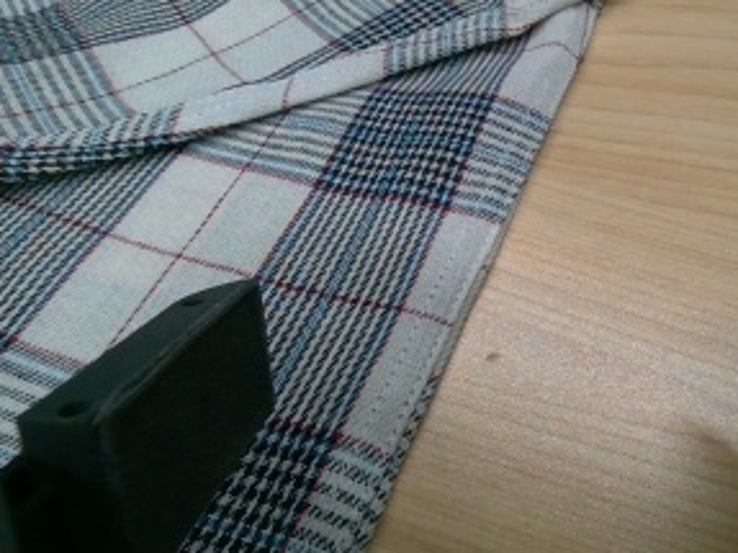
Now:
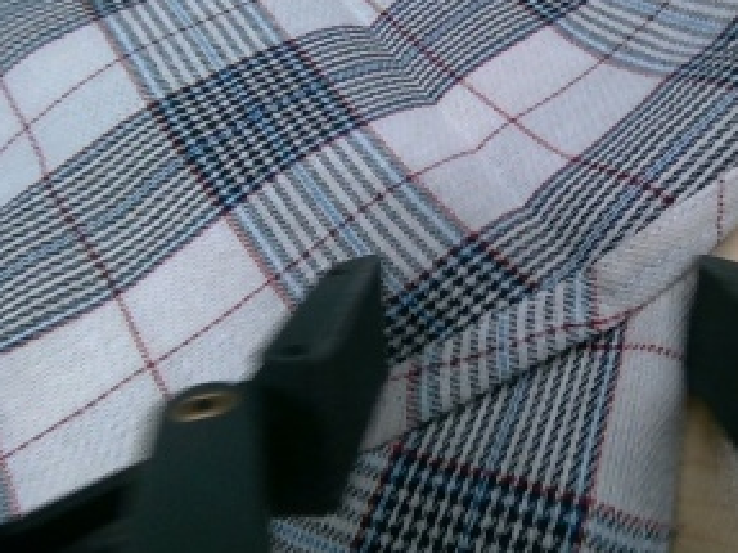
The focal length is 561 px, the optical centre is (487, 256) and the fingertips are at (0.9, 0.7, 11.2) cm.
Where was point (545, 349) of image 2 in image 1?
[473, 39]
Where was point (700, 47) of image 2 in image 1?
out of view
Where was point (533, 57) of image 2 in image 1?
out of view
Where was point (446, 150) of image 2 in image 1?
out of view
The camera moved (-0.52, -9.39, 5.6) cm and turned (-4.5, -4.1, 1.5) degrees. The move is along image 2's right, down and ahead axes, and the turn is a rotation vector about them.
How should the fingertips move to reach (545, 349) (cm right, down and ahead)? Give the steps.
Match in image 1: (473, 39)
Lens distortion: small
With the camera's turn undone = (473, 39) rotated by (4.5, 4.1, -1.5) degrees = (507, -14)
Disparity in y = -14 - 349 = -363 px
Pixels from centre = -14 - 256 = -270 px
Depth = (focal length · move down - pixels from centre · move ahead) / disparity = (561 · (-9.39) - (-270) · 5.6) / (-363) = (-5267.79 - (-1512)) / (-363) = -3755.79 / (-363) = 10.3 cm
Right of the camera = (x - centre x) · depth / focal length = (545 - 487) · 10.3 / 561 = 1.1 cm
Down from the camera = (y - centre y) · depth / focal length = (349 - 256) · 10.3 / 561 = 1.7 cm
From the fingertips = (right, down, depth) - fingertips = (1.1, 1.7, 10.3) - (0.9, 0.7, 11.2) = (0.2, 1.0, -0.9) cm
Between the fingers? yes
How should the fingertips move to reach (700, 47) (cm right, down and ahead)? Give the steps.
Match in image 1: out of view, so can't triangulate
Depth by eye ≈ 13.1 cm
Right of the camera = (x - centre x) · depth / focal length = (700 - 487) · 13.1 / 561 = 5.0 cm
Down from the camera = (y - centre y) · depth / focal length = (47 - 256) · 13.1 / 561 = -4.9 cm
From the fingertips = (right, down, depth) - fingertips = (5.0, -4.9, 13.1) - (0.9, 0.7, 11.2) = (4.1, -5.6, 1.9) cm
Between the fingers? no
